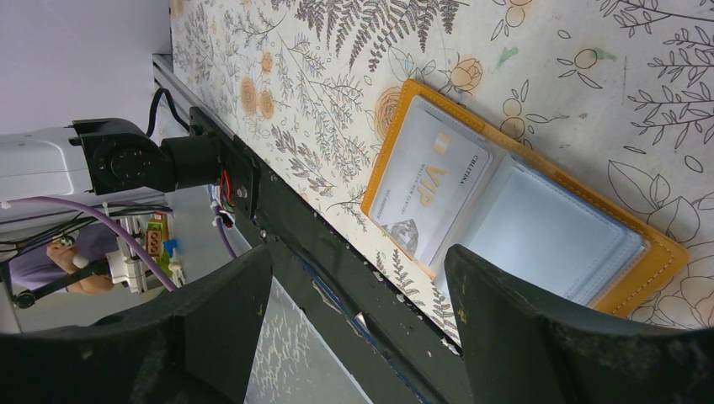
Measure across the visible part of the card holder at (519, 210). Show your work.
True size ≈ 15.5 cm
Opposite edges: (380, 155), (631, 309)
Size in the image = √((631 - 380)² + (309 - 155)²) = 294 px
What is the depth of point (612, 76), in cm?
14.5
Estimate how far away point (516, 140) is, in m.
0.180
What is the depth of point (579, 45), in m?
0.151
